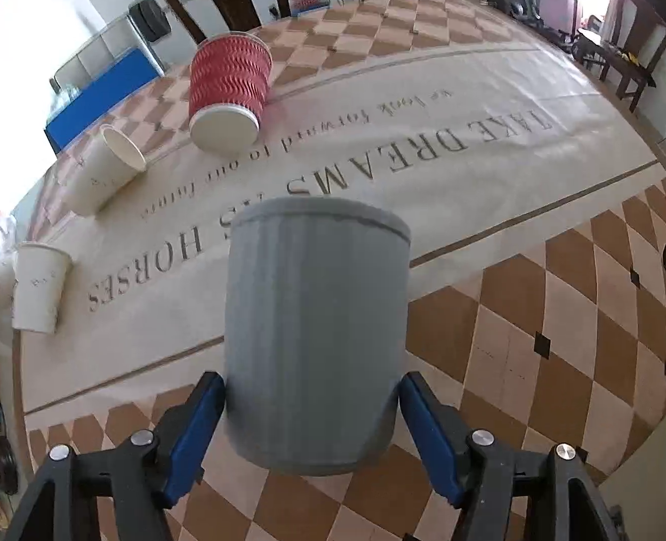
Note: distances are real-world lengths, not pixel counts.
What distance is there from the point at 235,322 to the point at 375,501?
0.431 feet

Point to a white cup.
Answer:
(39, 294)

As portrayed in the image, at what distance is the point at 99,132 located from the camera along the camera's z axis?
23.1cm

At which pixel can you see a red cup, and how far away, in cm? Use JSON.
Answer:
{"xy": [227, 90], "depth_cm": 21.5}

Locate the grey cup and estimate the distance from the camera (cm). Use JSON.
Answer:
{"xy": [316, 334], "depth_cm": 10.0}

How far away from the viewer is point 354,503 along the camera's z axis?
0.461 ft

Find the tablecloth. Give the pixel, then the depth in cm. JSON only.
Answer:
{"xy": [509, 164], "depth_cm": 21.4}

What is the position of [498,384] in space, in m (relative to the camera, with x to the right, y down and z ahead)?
(0.099, 0.065, 0.155)

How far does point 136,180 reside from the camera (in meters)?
0.286

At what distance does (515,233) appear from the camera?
19.0cm

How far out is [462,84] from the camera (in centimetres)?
26.2

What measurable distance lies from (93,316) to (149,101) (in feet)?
1.128

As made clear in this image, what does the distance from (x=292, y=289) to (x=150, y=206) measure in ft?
0.782

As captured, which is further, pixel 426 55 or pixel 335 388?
pixel 426 55

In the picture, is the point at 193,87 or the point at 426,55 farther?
the point at 426,55

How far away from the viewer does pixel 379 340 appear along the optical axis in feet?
0.352

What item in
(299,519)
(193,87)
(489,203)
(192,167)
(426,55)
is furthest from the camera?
(426,55)

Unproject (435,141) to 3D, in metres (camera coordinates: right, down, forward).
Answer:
(0.086, -0.108, 0.233)

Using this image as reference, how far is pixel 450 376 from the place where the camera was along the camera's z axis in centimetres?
16.3

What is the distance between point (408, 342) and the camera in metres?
0.175
